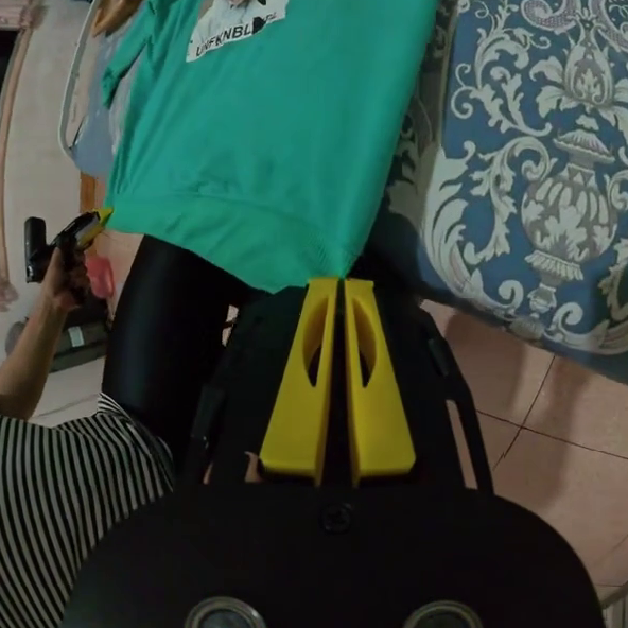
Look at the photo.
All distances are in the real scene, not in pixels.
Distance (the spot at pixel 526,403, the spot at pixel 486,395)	4.0 inches
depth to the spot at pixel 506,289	6.8 inches
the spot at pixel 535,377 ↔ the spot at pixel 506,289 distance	22.3 inches
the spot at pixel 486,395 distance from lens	25.0 inches
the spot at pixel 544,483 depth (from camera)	22.3 inches
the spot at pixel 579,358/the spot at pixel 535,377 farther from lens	the spot at pixel 535,377
